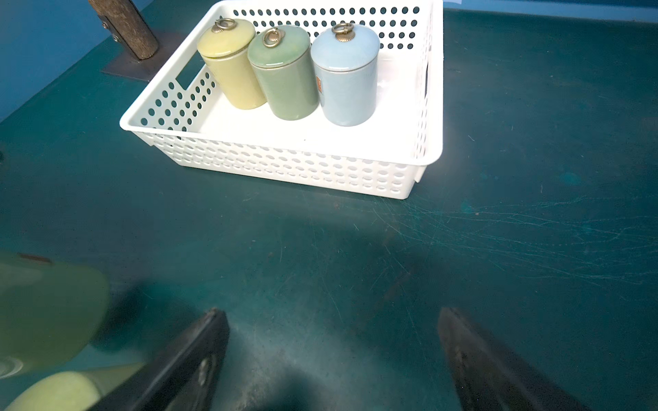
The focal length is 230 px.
Query: How far to go forward till I'm level with the white basket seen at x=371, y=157? Measure in inches. Leave out the unit.
Result: 6
Query: is the white basket left of the jaws
Return a boolean.
Result: false
Query: Does the blue canister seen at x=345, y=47 lie on the left-hand or right-hand side of the gripper?
Result: right
Query: Find how much the white basket is above or below the end effector axis, per the wrist camera. Measure in inches.
Result: up 1
Query: I want to know how far the blue canister is from the camera. Measure in inches. Leave out the unit.
Result: 10
